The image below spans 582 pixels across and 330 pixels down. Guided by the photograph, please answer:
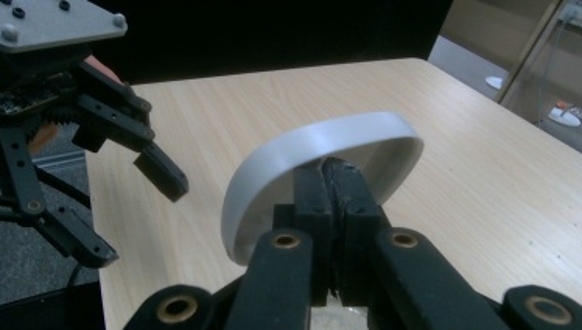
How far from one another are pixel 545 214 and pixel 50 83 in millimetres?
457

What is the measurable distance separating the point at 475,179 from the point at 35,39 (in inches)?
16.40

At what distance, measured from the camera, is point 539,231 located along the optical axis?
342 millimetres

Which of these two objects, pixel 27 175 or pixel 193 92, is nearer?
pixel 27 175

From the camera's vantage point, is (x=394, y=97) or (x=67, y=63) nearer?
(x=67, y=63)

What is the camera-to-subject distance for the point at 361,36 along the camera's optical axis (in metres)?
1.038

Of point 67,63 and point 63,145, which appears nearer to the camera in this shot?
point 67,63

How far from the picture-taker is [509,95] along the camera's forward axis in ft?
4.939

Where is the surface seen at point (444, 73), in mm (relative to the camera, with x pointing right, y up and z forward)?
(277, 165, 607)

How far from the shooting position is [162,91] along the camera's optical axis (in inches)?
17.28

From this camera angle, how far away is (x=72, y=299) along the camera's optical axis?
37.8 cm

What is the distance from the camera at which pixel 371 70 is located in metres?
0.571

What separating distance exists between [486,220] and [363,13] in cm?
81.8

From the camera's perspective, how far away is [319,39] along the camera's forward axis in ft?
3.194

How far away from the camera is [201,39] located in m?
0.812

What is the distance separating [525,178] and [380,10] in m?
0.772

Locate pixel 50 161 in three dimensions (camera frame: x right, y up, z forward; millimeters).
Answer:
(-743, 12, 1036)
